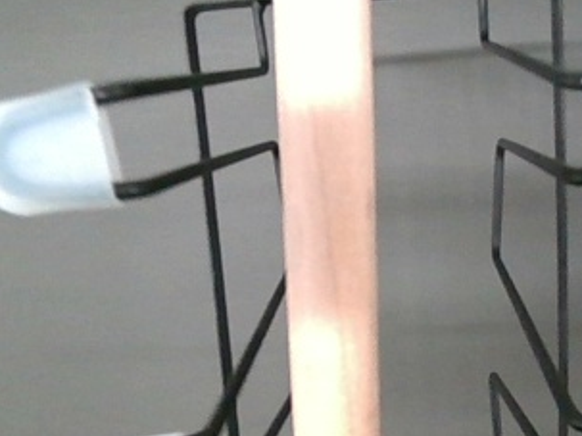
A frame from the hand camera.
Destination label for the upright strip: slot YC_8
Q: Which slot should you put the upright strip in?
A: The upright strip should go in slot YC_8.
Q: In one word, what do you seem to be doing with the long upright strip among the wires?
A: Placing
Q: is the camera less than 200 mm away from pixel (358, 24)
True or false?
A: True.
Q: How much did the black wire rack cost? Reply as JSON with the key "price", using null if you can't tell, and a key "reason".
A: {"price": null, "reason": "can't tell the price from the photo"}
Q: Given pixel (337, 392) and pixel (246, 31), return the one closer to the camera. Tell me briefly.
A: It looks like pixel (337, 392) is nearer.
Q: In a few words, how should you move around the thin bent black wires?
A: Slowly, without snagging or bending them.
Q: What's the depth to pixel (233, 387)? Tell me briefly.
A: 428 mm from the camera.
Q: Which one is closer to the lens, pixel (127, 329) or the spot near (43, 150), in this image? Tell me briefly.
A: That would be the spot near (43, 150).
